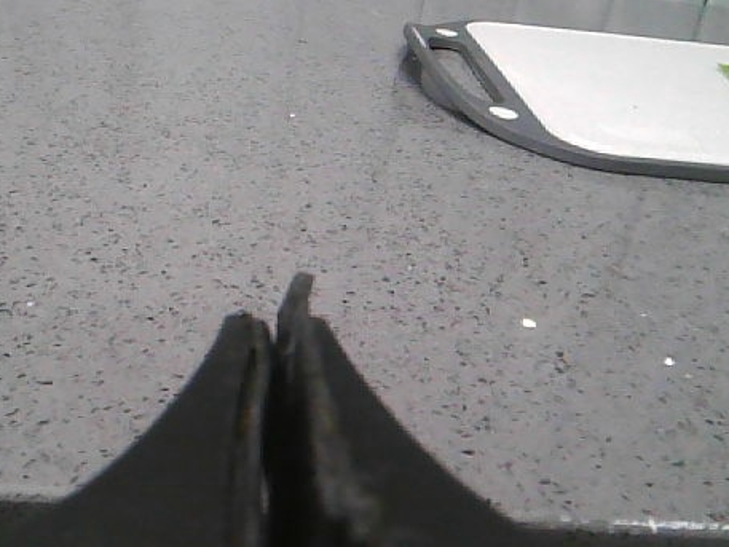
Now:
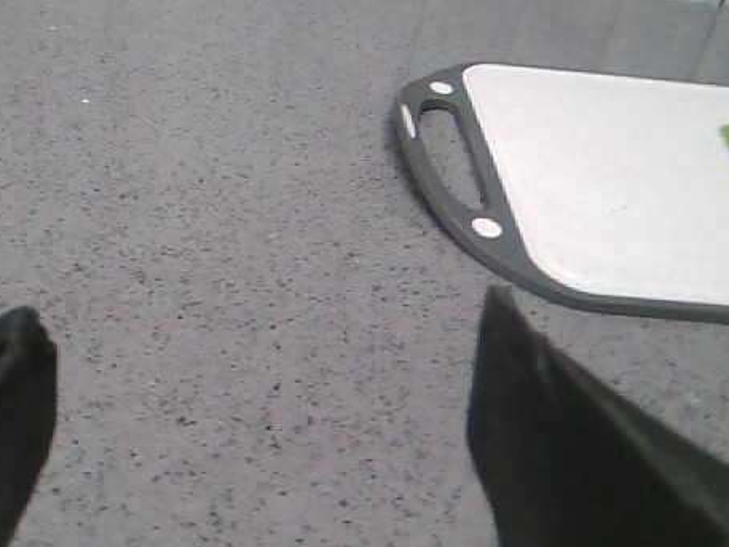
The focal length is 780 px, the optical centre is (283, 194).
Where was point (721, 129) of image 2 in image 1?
[721, 68]
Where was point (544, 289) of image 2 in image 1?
[565, 152]
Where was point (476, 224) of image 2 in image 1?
[492, 110]
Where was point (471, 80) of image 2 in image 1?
[474, 30]
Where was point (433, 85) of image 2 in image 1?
[438, 30]
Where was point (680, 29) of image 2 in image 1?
[668, 17]
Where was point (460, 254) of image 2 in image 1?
[479, 132]
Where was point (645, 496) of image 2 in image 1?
on the gripper
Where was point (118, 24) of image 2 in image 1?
out of view
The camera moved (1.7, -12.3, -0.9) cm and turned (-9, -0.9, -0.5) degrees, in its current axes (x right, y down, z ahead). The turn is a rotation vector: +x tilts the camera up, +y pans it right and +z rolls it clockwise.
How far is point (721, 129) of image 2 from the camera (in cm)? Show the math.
Match in image 1: (721, 68)
Lens distortion: small
With the camera's turn undone = (721, 68) rotated by (9, 0.9, 0.5) degrees = (756, -60)
Disparity in y = -60 - 129 = -189 px
Pixels from centre = -60 - 194 = -254 px
Depth = (focal length * move down - pixels from centre * move ahead) / disparity = (780 * (-12.3) - (-254) * (-0.9)) / (-189) = (-9594 - 228.6) / (-189) = -9822.6 / (-189) = 52.0 cm
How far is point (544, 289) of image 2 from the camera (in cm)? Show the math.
Match in image 1: (565, 152)
Lens distortion: small
With the camera's turn undone = (565, 152) rotated by (9, 0.9, 0.5) degrees = (586, 29)
Disparity in y = 29 - 289 = -260 px
Pixels from centre = 29 - 194 = -165 px
Depth = (focal length * move down - pixels from centre * move ahead) / disparity = (780 * (-12.3) - (-165) * (-0.9)) / (-260) = (-9594 - 148.5) / (-260) = -9742.5 / (-260) = 37.5 cm
